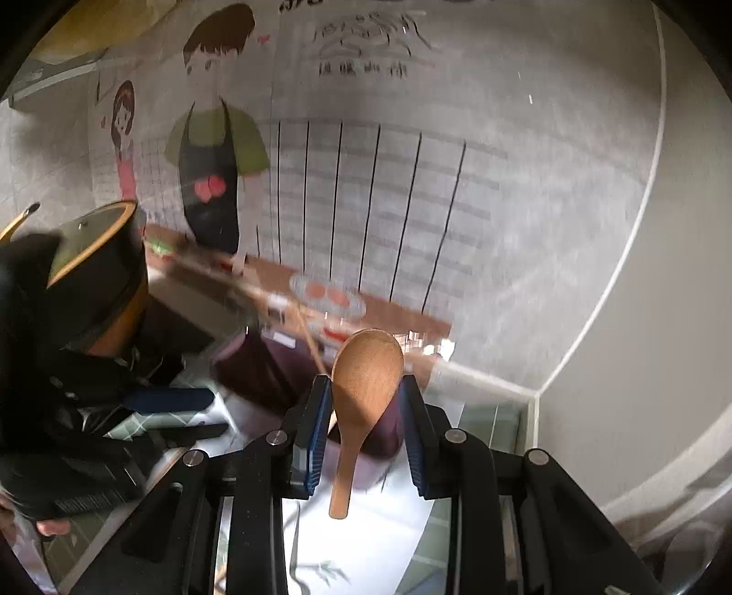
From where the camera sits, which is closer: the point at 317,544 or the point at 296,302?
the point at 317,544

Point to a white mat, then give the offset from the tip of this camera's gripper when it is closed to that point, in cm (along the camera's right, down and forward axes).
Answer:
[366,540], offset (0.1, 19.3, 8.2)

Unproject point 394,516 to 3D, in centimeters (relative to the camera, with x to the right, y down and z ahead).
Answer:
(3.1, 21.4, 23.5)

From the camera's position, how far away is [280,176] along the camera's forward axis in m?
0.297

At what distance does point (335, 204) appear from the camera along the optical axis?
11.45 inches

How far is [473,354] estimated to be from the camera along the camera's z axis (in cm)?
32.1

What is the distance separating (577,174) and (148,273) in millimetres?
803

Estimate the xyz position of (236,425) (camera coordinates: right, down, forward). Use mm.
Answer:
(-145, 130, 276)

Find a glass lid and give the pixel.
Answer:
(92, 256)

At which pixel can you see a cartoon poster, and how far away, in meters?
[215,151], 0.311 meters

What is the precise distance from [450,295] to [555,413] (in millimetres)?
183

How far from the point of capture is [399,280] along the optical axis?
31.1 centimetres

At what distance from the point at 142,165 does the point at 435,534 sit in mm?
788

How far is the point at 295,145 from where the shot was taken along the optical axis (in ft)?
0.876

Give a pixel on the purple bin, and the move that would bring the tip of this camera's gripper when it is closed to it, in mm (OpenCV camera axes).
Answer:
[266,371], offset (-117, 35, 182)

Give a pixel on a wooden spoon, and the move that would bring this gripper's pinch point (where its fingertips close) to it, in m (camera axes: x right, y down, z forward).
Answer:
(364, 389), offset (-0.001, -0.005, -0.019)

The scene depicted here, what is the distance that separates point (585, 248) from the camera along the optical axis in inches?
7.87

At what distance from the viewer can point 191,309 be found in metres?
0.447

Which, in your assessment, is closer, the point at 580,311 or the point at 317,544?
the point at 317,544

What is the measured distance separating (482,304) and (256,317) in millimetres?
338

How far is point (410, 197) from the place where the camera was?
0.254 m

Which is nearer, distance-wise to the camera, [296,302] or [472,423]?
[472,423]
